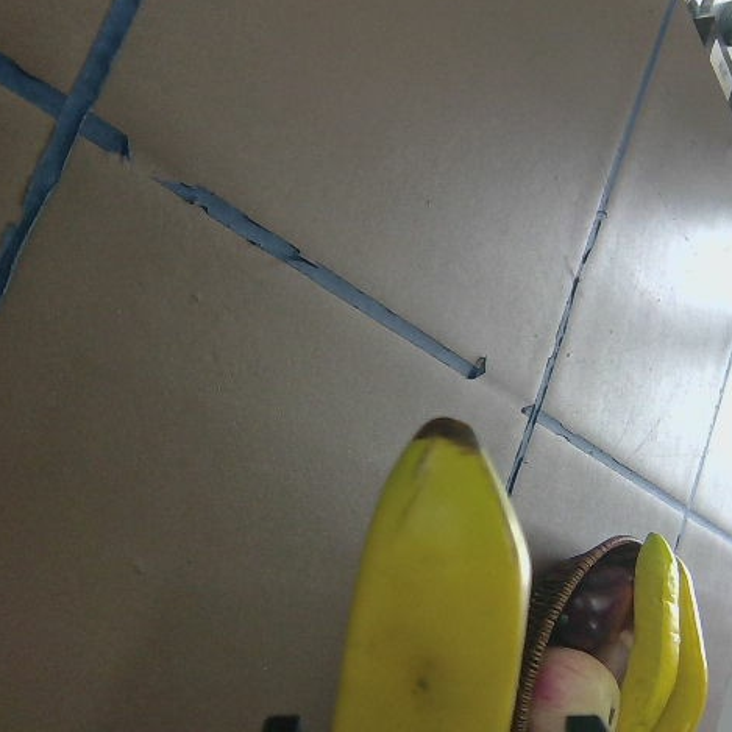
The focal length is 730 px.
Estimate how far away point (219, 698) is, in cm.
37.4
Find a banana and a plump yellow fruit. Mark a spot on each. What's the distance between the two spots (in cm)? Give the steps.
Banana: at (439, 611), depth ≈ 12.2 cm
Plump yellow fruit: at (689, 700), depth ≈ 59.9 cm
Offset in the image plane ≈ 33.9 cm
Depth offset = 59.9 − 12.2 = 47.7 cm
Distance = √(offset in the image plane² + depth offset²) = √(33.9² + 47.7²) = 58.5 cm
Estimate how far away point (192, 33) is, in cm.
30.8
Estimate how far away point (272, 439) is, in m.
0.37
